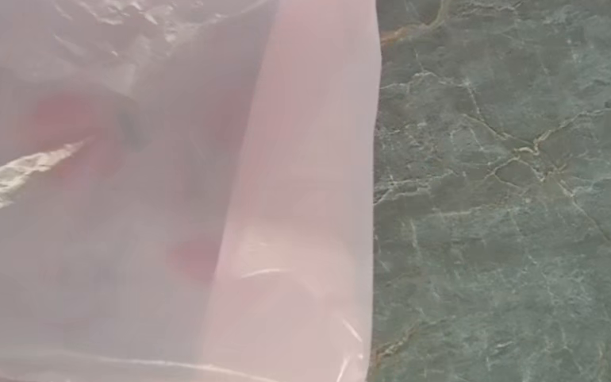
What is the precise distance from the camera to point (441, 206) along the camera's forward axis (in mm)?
311

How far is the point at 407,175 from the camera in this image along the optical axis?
0.314 m

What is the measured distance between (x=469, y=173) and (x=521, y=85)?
6.6 cm

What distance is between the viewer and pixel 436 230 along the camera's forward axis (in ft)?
1.011

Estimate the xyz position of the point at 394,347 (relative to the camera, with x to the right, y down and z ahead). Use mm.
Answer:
(45, 74, 292)

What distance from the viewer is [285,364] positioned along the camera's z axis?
0.825 ft

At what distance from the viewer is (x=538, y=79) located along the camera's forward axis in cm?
33.5

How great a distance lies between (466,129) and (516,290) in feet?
0.289

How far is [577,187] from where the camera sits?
32.0 centimetres

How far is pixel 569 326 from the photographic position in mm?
301

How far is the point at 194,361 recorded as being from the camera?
0.255 metres

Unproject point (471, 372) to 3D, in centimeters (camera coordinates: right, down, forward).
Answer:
(8.4, 8.5, 29.2)

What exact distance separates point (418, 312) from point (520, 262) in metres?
0.064

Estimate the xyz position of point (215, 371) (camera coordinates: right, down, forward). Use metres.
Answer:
(-0.042, 0.075, 0.253)

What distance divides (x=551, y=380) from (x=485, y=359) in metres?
0.034

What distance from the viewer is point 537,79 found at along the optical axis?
0.335 metres
